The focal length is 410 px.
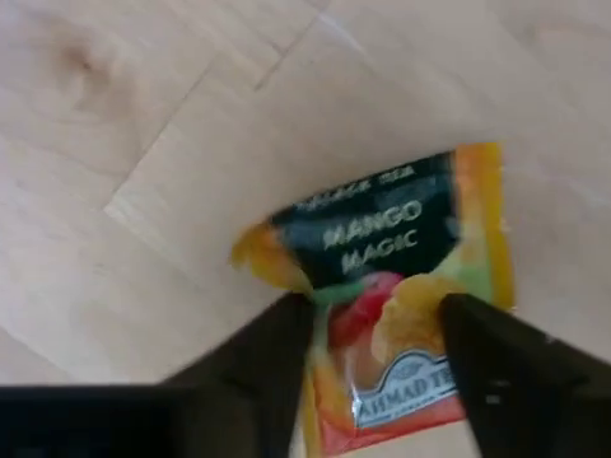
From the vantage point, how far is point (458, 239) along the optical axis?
9.0cm

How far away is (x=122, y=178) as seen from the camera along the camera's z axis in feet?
0.278

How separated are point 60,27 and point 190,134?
0.028 metres

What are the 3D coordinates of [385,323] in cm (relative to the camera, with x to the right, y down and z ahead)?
(1.8, 2.2, 9.4)

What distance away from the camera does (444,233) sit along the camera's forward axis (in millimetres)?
89

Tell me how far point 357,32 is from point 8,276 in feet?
0.287

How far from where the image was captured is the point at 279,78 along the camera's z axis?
8.0cm

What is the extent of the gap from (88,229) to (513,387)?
0.087 metres

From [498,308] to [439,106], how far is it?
0.153 feet

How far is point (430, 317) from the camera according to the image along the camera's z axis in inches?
3.66

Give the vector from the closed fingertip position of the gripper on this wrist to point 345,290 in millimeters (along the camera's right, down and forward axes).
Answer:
(-9, -5, -15)

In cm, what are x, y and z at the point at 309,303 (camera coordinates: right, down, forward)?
(0.1, 1.7, 9.4)

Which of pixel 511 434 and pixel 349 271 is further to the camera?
pixel 349 271

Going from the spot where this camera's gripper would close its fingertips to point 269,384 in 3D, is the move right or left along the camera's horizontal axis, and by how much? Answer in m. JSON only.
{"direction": "left", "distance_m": 0.024}

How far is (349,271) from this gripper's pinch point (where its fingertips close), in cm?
2.0

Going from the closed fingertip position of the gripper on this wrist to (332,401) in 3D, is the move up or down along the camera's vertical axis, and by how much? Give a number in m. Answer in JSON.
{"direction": "down", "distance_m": 0.022}

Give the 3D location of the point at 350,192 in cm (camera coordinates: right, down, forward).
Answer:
(1.0, -0.8, 8.8)

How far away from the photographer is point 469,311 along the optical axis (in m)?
0.084

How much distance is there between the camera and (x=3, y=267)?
3.54 inches

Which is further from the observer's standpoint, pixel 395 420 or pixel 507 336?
pixel 395 420

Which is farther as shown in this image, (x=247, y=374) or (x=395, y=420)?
(x=395, y=420)

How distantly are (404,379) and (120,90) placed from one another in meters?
0.086

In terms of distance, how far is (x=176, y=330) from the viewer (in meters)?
0.096

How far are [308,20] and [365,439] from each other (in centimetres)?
9.3

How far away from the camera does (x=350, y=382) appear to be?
0.096m
